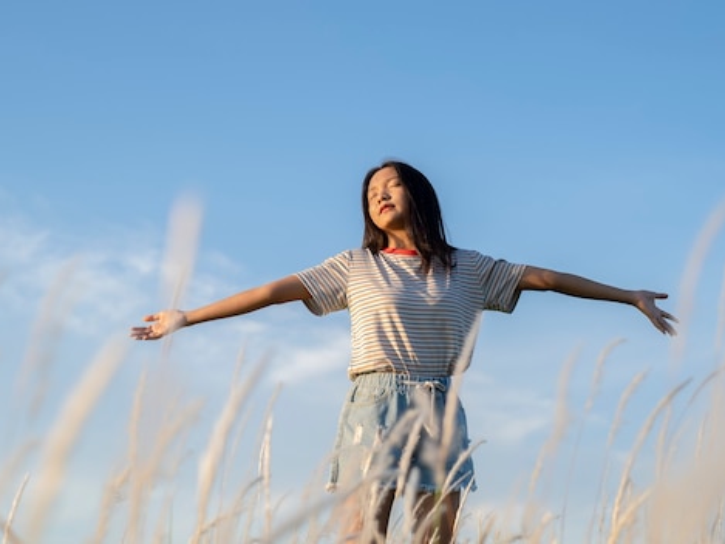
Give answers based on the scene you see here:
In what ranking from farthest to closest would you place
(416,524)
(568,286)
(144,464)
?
(568,286) > (416,524) > (144,464)

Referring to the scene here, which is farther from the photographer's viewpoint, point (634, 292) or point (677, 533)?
point (634, 292)

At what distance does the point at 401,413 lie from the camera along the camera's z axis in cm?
336

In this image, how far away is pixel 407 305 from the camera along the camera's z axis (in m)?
3.59

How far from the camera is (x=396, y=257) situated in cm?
382

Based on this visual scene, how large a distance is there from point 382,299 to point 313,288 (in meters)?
0.30

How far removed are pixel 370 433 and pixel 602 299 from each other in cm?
106

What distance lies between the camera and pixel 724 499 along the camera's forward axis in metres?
2.62

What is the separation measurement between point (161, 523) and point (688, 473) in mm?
896

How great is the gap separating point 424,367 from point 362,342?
0.80 ft

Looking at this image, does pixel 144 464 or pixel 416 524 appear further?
pixel 416 524

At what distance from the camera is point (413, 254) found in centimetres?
382

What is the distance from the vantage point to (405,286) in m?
3.66

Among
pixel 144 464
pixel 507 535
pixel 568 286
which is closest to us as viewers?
pixel 144 464

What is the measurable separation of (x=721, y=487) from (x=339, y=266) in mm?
2659

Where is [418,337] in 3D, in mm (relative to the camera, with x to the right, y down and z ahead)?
(192, 227, 3538)

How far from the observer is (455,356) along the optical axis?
3516 mm

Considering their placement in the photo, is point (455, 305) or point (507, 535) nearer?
point (507, 535)

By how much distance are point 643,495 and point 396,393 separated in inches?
71.6

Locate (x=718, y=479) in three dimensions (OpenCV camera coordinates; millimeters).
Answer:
(415, 243, 1204)

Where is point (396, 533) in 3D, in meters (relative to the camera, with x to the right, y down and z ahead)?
(0.08, 0.61, 2.39)

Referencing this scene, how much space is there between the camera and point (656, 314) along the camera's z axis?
11.8ft

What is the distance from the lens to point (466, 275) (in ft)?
12.4
